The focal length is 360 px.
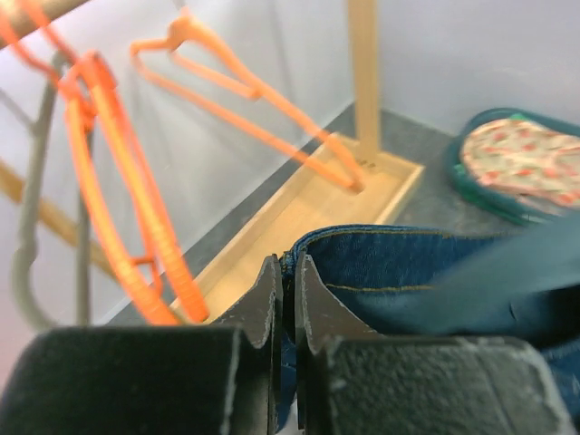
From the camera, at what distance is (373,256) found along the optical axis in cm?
22.7

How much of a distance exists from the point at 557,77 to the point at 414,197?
0.344 metres

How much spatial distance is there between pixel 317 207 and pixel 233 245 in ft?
0.676

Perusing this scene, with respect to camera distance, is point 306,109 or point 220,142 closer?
point 220,142

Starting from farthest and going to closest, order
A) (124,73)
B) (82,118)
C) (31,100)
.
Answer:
(124,73), (31,100), (82,118)

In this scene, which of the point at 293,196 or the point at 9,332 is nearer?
the point at 9,332

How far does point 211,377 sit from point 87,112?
0.343 metres

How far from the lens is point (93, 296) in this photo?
0.689 metres

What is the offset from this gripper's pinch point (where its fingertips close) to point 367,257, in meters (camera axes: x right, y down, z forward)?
(0.047, 0.006, 0.075)

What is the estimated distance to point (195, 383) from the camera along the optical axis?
0.104 feet

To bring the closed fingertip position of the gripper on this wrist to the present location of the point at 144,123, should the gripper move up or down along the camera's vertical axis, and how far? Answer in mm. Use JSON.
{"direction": "up", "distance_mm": 179}

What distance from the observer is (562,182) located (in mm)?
628

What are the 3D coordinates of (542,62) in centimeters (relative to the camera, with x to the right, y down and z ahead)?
(47.2, -29.7, 67.0)

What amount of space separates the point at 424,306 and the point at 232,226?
0.619m

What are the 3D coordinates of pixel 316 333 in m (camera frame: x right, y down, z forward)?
(0.004, 0.023, 0.072)

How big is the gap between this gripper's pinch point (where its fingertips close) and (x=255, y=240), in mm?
625

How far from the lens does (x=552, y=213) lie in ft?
2.046

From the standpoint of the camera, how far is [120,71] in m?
0.529

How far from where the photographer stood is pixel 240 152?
795 mm

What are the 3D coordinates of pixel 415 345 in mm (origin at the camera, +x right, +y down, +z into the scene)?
(11, 12, 34)

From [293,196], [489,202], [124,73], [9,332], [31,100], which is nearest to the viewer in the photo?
[31,100]

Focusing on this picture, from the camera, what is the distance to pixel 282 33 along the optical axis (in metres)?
0.718

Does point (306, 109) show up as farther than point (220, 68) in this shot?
Yes

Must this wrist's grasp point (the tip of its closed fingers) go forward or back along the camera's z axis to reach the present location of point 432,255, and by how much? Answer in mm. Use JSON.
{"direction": "forward", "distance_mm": 103}

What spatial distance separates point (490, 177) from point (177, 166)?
600 mm

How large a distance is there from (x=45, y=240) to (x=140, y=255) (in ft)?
0.605

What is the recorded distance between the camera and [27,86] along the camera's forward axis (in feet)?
1.502
